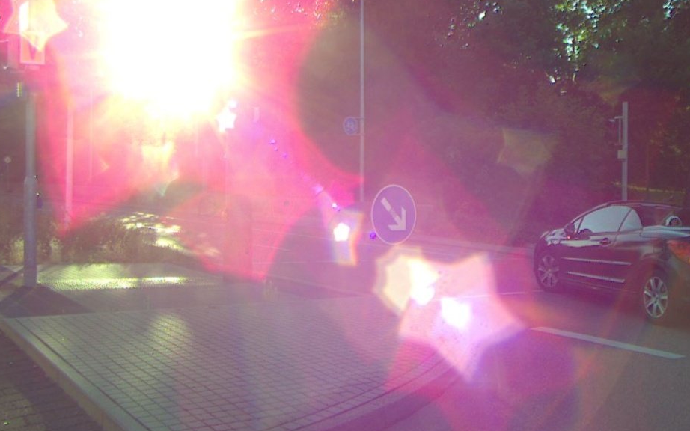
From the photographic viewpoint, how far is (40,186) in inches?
2074

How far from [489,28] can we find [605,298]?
16.9m

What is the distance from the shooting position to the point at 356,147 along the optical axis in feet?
88.7

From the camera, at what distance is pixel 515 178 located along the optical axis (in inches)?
860

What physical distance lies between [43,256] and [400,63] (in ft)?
56.4

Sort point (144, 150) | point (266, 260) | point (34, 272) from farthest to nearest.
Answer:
1. point (144, 150)
2. point (266, 260)
3. point (34, 272)

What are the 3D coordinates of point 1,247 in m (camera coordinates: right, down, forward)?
(-6.40, 0.58, 13.38)

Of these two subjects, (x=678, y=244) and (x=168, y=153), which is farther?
(x=168, y=153)

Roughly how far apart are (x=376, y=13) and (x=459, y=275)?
23.3 m

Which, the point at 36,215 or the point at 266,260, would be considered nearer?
the point at 266,260

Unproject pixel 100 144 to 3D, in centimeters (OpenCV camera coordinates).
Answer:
(-1688, -472, 4966)

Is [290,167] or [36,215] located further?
[290,167]

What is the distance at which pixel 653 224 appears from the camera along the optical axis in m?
9.41

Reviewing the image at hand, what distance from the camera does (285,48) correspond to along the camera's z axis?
32.7 m

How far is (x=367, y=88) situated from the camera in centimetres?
2614

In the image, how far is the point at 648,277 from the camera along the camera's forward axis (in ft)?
28.4

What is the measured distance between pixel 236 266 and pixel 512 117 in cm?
1357

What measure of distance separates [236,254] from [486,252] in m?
8.19

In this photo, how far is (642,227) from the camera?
909 centimetres

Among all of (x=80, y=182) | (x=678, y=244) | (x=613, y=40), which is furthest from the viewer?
(x=80, y=182)

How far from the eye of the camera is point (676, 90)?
3680 cm

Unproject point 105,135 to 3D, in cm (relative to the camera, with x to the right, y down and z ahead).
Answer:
(-1658, -536, 4981)

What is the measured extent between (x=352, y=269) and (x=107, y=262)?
413 centimetres
